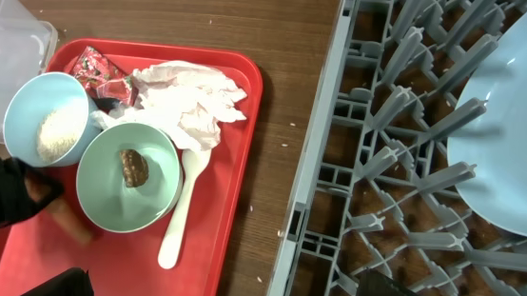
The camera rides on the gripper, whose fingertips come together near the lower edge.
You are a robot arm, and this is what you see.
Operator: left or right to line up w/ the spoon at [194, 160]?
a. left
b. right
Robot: a
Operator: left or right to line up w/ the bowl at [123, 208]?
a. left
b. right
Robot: a
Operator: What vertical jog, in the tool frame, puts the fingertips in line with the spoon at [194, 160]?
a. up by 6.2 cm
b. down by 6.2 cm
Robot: b
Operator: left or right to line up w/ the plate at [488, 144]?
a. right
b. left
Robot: a
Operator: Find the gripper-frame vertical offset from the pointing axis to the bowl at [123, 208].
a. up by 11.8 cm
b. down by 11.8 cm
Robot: b
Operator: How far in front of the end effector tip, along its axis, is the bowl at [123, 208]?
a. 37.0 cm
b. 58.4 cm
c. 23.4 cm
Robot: c
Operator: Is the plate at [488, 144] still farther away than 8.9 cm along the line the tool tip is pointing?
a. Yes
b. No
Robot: a
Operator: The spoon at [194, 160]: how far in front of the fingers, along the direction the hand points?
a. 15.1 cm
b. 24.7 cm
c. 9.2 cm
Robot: b
